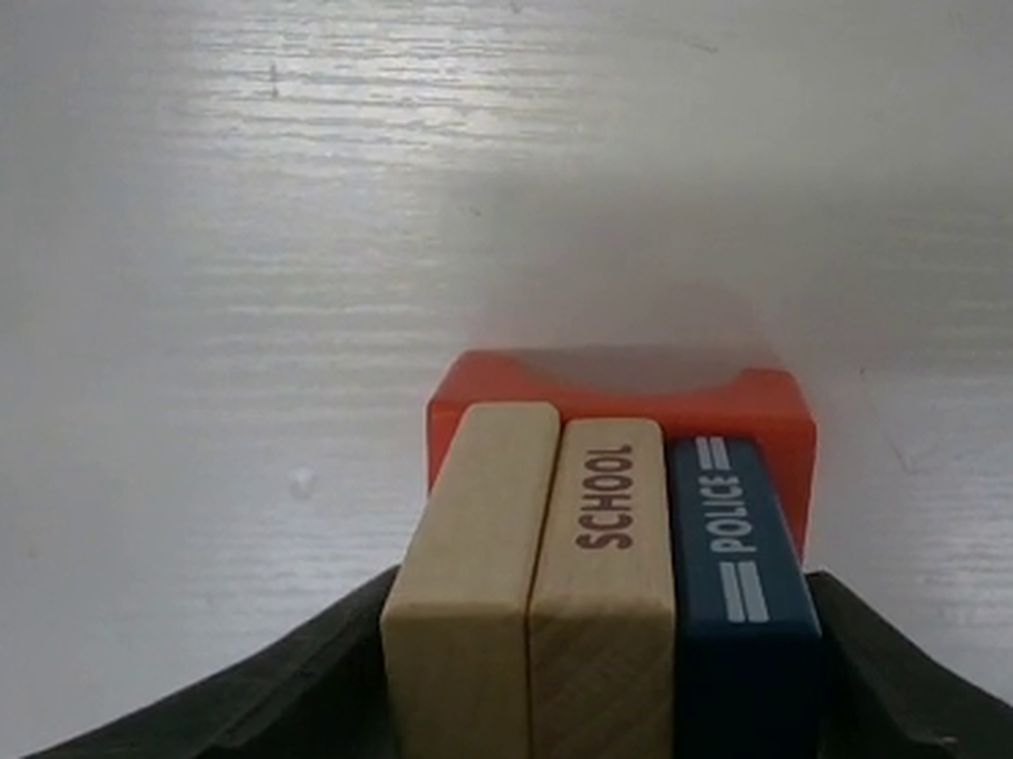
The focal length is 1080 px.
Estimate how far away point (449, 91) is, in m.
0.172
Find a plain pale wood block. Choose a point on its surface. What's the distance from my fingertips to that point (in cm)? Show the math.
Where the fingertips would meet: at (607, 596), depth ≈ 14.9 cm
Plain pale wood block: at (457, 602), depth ≈ 10.7 cm
Ahead = object depth - fingertip depth = 10.7 - 14.9 = -4.2 cm
Right of the fingertips ≈ -1.3 cm
Down from the fingertips ≈ -0.5 cm
Distance = √(ahead² + right² + down²) = √((-4.2)² + (-1.3)² + (-0.5)²) = 4.4 cm
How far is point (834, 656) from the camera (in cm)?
11.6
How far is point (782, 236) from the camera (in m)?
0.181
